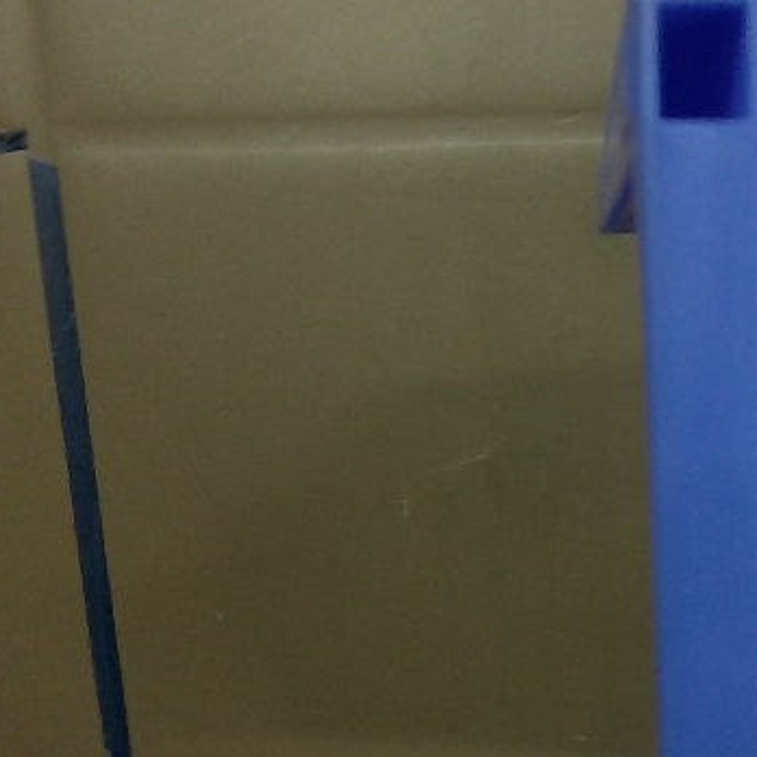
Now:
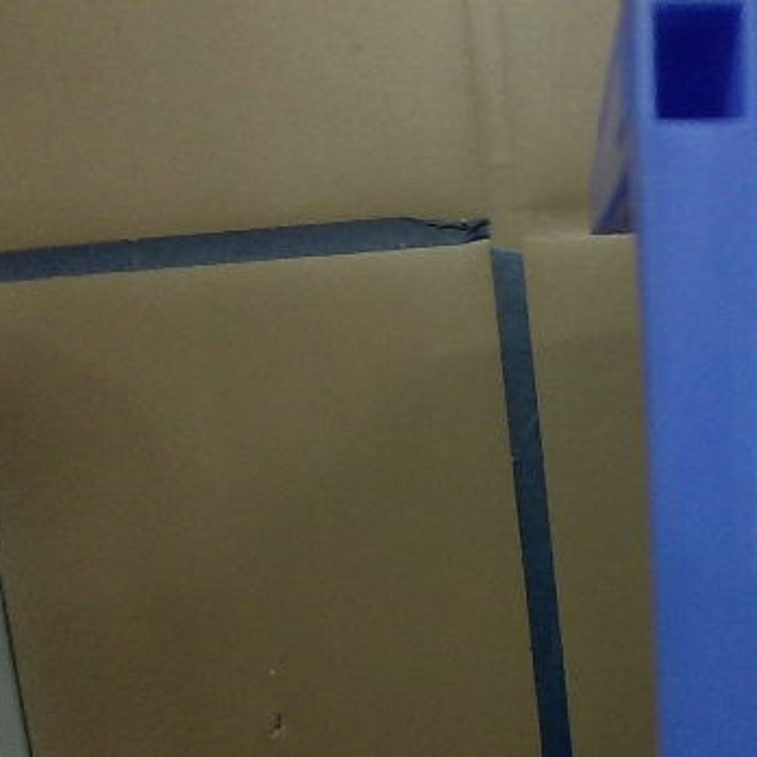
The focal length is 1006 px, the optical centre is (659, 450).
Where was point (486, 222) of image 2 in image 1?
[23, 134]
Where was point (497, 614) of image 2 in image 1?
[43, 500]
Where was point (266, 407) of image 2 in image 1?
out of view
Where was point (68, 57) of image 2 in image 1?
out of view
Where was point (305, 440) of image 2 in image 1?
out of view
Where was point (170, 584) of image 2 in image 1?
out of view
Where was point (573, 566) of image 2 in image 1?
[110, 458]
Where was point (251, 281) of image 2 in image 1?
out of view
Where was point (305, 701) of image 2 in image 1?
out of view
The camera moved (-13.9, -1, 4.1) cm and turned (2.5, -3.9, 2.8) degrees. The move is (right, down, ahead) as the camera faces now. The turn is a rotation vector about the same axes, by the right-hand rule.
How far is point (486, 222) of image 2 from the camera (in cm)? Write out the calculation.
Match in image 1: (23, 134)
Lens distortion: small
Corrected for the turn = (23, 134) rotated by (-2.5, 3.9, -2.8) degrees = (109, 221)
Disparity in x = 109 - 486 = -377 px
Pixels from centre = 109 - 659 = -550 px
Depth = (focal length * move right - pixels from centre * move ahead) / disparity = (1006 * (-13.9) - (-550) * 4.1) / (-377) = (-13983.4 - (-2255)) / (-377) = -11728.4 / (-377) = 31.1 cm
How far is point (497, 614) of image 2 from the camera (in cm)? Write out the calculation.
Match in image 1: (43, 500)
Lens distortion: small
Corrected for the turn = (43, 500) rotated by (-2.5, 3.9, -2.8) degrees = (136, 569)
Disparity in x = 136 - 497 = -361 px
Pixels from centre = 136 - 659 = -523 px
Depth = (focal length * move right - pixels from centre * move ahead) / disparity = (1006 * (-13.9) - (-523) * 4.1) / (-361) = (-13983.4 - (-2144.3)) / (-361) = -11839.1 / (-361) = 32.8 cm
